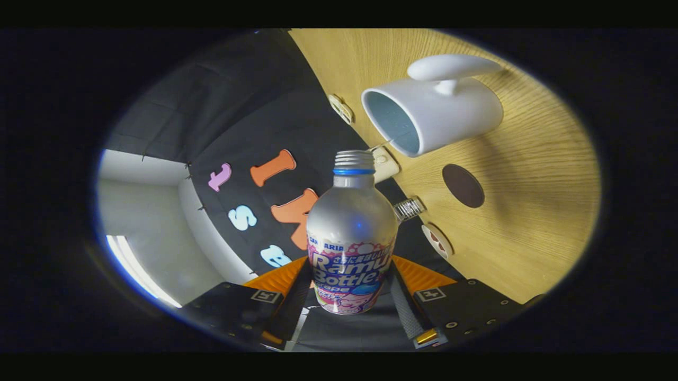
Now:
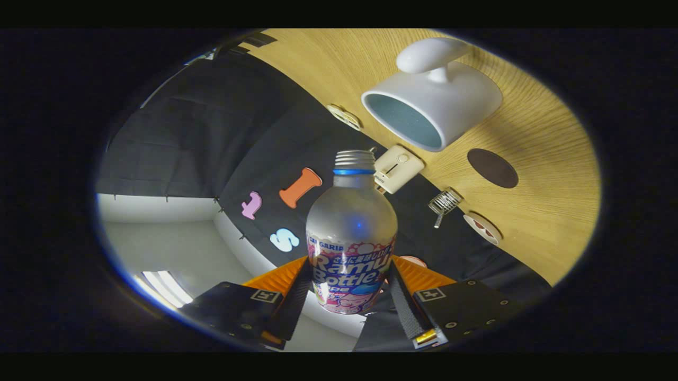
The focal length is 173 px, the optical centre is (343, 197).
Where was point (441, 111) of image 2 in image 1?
[432, 122]
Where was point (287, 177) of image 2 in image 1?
[263, 155]
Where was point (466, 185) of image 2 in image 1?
[432, 197]
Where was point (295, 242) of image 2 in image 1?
[253, 222]
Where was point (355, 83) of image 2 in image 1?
[365, 79]
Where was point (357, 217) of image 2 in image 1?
moved
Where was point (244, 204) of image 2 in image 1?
[213, 174]
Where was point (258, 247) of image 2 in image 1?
[215, 221]
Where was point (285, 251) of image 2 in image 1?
[241, 229]
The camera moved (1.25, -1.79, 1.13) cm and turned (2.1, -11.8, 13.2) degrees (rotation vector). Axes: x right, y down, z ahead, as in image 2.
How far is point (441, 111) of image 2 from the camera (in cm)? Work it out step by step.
Same point in image 1: (432, 122)
Lens distortion: too large to triangulate
Depth by eye ≈ 8.9 cm
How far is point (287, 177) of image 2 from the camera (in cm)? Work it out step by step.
Same point in image 1: (263, 155)
Lens distortion: too large to triangulate
Depth by eye ≈ 94.9 cm
